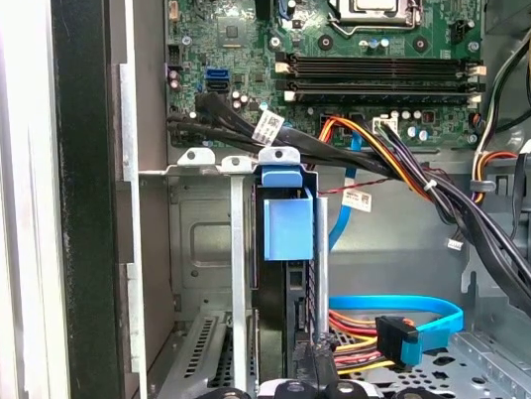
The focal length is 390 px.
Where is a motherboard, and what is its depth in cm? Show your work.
Pixel: (370, 43)
Opposite edges: (167, 56), (479, 56)
Size in the image = 479 - 167 = 312 px
Physical size ~ 24.1 cm
Distance = focal length * physical size / size in the image = 390 * 24.1 / 312 = 30.1 cm
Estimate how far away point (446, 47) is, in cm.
30.7
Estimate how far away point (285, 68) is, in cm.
28.1
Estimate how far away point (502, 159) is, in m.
0.279
